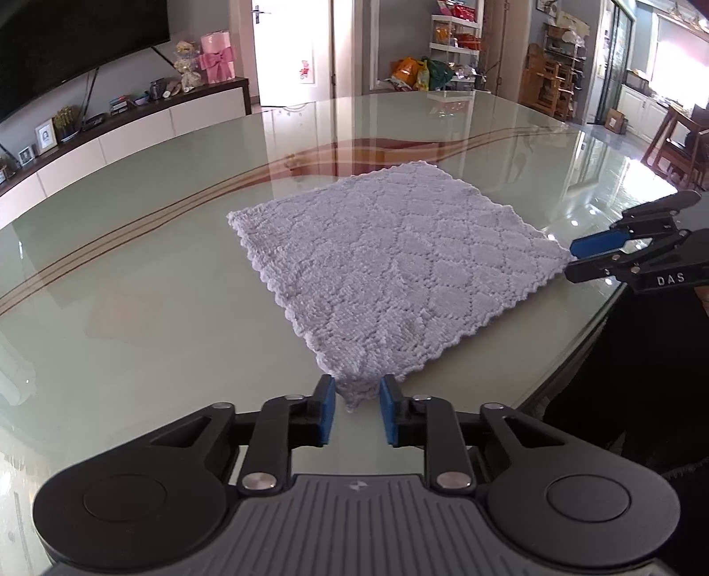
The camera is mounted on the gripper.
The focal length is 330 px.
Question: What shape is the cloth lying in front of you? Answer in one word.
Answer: Square

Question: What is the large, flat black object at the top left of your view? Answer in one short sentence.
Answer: It is a television.

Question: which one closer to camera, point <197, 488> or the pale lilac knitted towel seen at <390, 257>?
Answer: Pretty sure it's point <197, 488>.

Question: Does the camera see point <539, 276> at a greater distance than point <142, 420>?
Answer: Yes.

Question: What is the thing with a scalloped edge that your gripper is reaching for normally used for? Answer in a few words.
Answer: Wiping or drying things.

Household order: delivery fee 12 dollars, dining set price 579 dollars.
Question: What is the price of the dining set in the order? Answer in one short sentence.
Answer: The dining set costs 579 dollars.

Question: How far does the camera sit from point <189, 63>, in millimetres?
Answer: That's 1185 mm.

